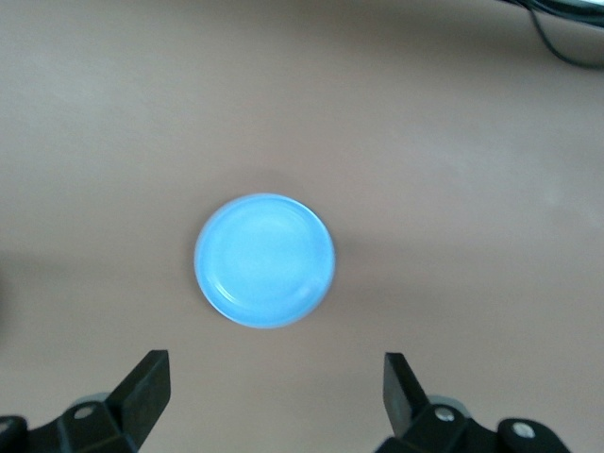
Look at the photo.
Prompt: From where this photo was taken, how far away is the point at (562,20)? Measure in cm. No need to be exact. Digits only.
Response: 56

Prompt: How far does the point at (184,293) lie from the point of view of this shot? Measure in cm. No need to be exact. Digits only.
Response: 54

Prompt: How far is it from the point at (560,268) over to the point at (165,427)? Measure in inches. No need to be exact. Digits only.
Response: 28

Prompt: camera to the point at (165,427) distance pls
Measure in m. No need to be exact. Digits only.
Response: 0.57

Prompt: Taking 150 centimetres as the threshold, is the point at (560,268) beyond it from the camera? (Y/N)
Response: N

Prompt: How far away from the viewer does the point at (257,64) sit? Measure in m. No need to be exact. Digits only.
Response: 0.50

